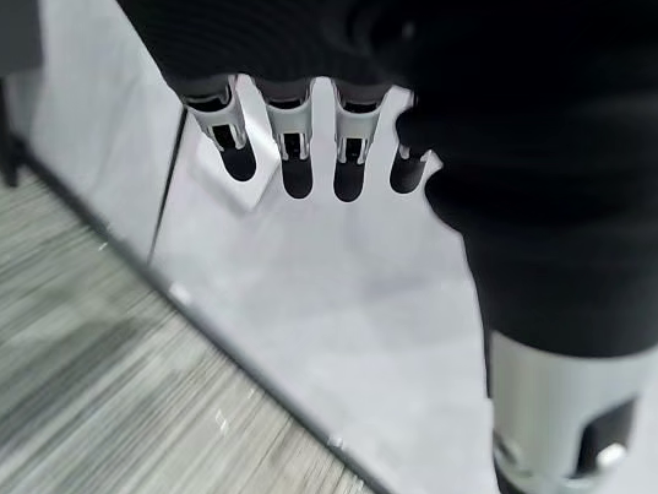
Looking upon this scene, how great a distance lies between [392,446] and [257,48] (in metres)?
0.59

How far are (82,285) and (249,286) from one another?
0.29 metres

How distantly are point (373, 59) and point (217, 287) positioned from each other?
1.818 ft

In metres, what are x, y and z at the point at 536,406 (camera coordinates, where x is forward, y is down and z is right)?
(0.080, 0.033, 0.043)

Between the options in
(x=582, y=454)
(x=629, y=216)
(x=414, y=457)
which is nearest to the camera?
(x=629, y=216)

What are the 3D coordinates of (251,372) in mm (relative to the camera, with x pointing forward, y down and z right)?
(671, 220, -135)

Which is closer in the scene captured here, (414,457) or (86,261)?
(414,457)

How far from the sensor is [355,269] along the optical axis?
0.41 m

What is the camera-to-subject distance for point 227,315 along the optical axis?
24.18 inches

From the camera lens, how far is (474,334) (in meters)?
0.36

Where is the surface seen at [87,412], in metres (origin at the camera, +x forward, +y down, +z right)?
(0.535, 0.230, -0.334)

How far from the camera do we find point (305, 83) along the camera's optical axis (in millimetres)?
104

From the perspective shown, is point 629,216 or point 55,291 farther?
point 55,291

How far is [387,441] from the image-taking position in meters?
0.55

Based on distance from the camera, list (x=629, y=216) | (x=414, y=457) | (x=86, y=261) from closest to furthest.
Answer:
(x=629, y=216)
(x=414, y=457)
(x=86, y=261)

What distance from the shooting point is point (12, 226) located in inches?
24.25

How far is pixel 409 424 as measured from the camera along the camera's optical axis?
19.65 inches

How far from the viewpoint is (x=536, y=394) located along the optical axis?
0.08 meters

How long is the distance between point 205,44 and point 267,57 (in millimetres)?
12

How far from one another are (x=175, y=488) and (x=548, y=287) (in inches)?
24.74

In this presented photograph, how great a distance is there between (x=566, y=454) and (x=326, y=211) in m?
0.32

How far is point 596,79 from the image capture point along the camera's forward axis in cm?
4.5

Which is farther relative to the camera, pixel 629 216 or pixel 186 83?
pixel 186 83
